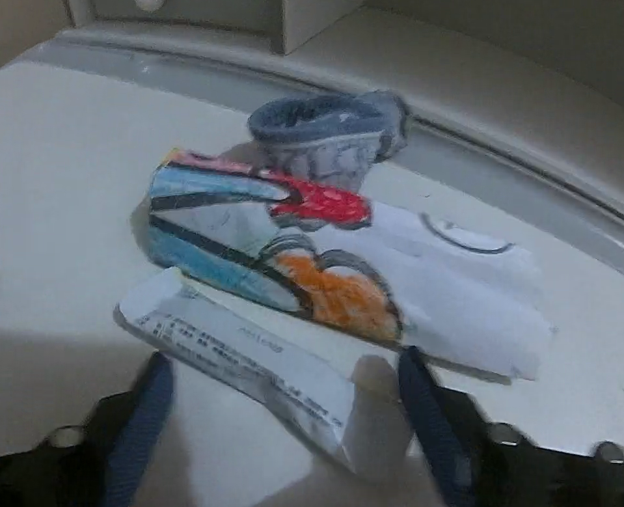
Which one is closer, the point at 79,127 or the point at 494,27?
the point at 79,127

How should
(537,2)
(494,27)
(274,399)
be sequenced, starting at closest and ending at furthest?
(274,399) → (537,2) → (494,27)

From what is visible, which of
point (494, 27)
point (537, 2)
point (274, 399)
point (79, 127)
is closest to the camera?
point (274, 399)

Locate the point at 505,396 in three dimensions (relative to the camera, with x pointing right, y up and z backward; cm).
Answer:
(6.7, -4.8, -12.0)

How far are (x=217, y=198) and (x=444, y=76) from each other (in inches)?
7.34

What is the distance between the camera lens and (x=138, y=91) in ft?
0.731

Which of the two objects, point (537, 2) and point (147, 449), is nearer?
point (147, 449)

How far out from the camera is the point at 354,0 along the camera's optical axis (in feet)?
0.968

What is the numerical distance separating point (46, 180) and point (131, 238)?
7.6cm

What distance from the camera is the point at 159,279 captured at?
0.140m

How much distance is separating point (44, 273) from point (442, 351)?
6.29 inches

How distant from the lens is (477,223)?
164mm

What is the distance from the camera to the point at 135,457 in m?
0.075

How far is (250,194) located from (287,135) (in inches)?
1.14

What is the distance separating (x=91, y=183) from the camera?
0.174m

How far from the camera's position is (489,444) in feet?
0.233

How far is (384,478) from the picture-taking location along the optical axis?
105 mm

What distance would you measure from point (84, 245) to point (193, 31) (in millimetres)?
202

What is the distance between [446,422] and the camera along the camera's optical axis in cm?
8.0

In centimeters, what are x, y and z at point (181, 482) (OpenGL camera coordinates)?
(-3.9, -6.9, -10.2)

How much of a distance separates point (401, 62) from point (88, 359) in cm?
24.9

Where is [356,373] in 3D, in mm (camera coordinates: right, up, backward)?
(15, -39, -125)

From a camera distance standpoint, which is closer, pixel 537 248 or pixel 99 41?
pixel 537 248
